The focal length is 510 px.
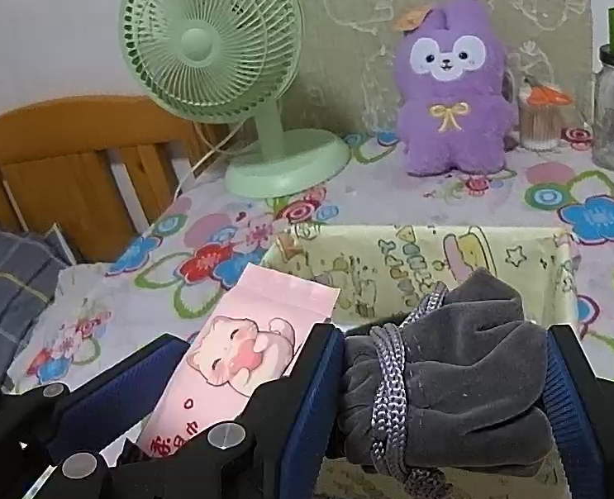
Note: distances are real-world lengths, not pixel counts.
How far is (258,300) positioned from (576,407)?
4.23 inches

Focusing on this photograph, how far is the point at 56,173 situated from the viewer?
1.007 metres

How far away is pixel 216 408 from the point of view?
14.4cm

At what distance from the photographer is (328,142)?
67.8 centimetres

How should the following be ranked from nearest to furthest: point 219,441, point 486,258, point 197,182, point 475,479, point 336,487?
point 219,441 → point 475,479 → point 336,487 → point 486,258 → point 197,182

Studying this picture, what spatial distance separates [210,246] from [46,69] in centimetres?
64.0

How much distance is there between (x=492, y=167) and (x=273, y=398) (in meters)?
0.524

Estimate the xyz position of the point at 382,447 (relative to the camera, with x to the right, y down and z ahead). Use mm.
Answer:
(15, 44, 107)

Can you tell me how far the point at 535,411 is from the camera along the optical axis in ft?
0.333

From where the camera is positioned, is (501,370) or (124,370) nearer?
(501,370)

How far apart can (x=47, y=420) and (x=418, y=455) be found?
0.329 ft

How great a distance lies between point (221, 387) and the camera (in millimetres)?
147

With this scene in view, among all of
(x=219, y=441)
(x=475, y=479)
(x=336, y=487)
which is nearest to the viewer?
(x=219, y=441)

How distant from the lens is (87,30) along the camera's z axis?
2.656 ft

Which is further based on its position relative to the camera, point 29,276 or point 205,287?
point 29,276

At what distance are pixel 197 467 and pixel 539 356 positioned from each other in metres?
0.075

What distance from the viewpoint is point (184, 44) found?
0.490 m

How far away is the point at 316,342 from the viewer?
11.4 cm

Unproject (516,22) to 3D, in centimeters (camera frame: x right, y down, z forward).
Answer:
(25.9, -29.5, 57.0)

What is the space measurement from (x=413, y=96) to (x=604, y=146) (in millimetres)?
232

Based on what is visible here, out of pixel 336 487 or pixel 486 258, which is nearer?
pixel 336 487

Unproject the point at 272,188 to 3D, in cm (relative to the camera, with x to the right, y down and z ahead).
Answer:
(-4.4, -7.5, 63.6)

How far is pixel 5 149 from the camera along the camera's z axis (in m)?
1.037
